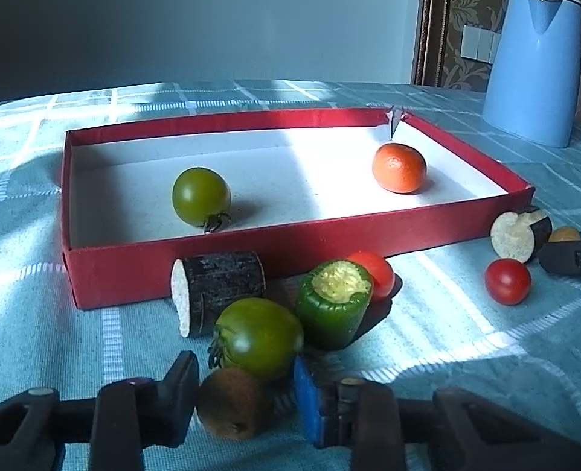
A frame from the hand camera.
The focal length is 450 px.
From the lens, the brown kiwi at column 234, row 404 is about 13.1 centimetres away.
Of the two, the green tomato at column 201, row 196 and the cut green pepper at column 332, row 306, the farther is the green tomato.
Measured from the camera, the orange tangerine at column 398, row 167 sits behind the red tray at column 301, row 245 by 10.5 centimetres.
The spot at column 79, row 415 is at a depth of 8.7 centimetres.
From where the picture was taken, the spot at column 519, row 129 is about 58.4 centimetres away.
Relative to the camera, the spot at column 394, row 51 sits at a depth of 114.5 centimetres.
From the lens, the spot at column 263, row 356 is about 15.7 centimetres away.
